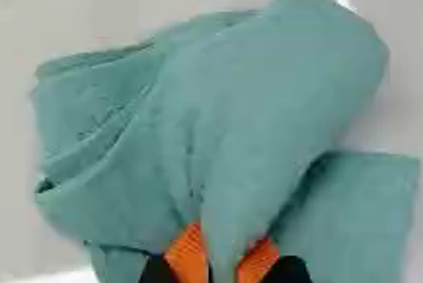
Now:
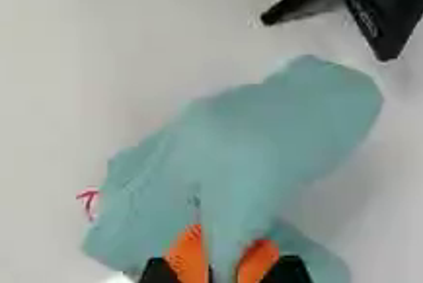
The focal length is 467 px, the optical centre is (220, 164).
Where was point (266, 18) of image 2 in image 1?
out of view
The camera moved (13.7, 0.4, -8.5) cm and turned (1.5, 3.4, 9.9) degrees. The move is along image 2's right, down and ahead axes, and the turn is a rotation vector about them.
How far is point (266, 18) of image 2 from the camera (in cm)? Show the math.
In image 1: out of view, so can't triangulate
Estimated depth ≈ 34.3 cm
